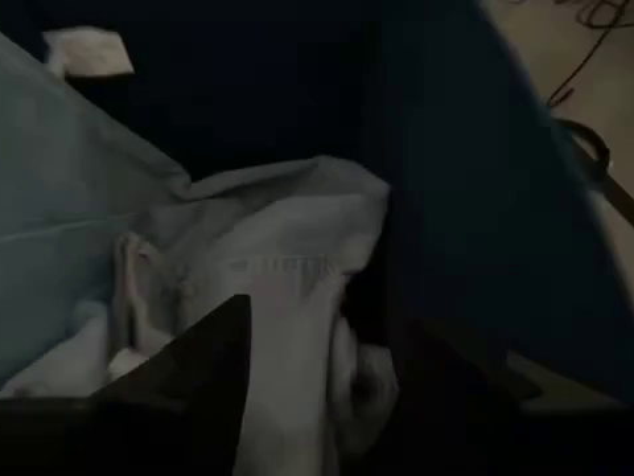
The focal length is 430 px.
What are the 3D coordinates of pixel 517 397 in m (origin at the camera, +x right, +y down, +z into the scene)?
(0.028, 0.022, 0.063)

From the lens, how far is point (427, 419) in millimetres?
87

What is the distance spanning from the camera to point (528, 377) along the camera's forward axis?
6.9 cm

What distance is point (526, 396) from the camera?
63 mm

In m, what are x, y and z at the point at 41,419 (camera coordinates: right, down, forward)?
(-0.023, 0.015, 0.034)

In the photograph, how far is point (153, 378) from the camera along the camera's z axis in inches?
2.49

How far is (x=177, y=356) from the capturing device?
71mm

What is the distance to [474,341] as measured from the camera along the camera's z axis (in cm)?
8.3

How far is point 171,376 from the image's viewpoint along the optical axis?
0.211 feet

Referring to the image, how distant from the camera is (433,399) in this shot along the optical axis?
3.31 inches
